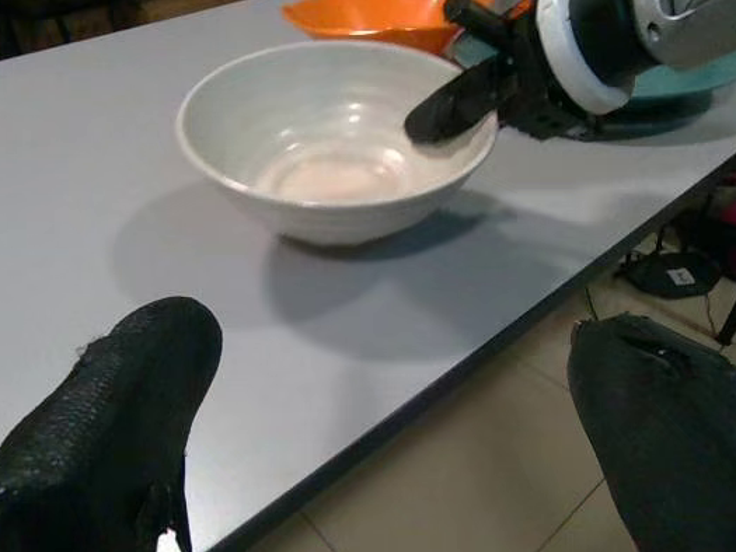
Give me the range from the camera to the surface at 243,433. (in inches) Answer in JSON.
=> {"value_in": 9.1}
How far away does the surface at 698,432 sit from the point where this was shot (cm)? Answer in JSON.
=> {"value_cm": 6.9}
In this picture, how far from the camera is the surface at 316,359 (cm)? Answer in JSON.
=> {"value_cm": 26.2}
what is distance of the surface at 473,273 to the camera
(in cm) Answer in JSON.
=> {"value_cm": 30.5}
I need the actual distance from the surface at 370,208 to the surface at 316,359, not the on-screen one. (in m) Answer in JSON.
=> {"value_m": 0.074}
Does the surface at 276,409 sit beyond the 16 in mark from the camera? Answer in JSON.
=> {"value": false}
